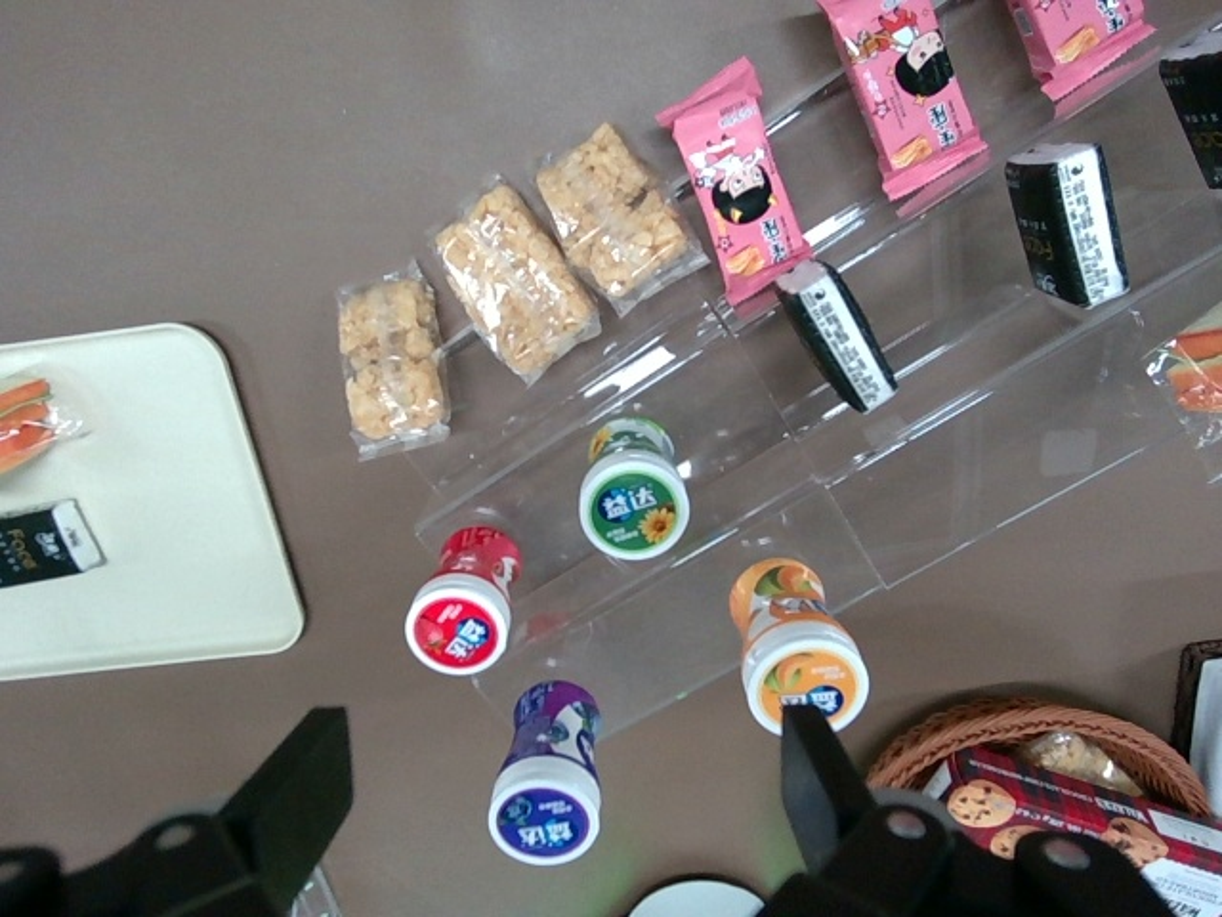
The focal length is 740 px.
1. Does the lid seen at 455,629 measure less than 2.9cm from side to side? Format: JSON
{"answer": false}
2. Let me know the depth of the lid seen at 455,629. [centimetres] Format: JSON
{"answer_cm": 39.5}
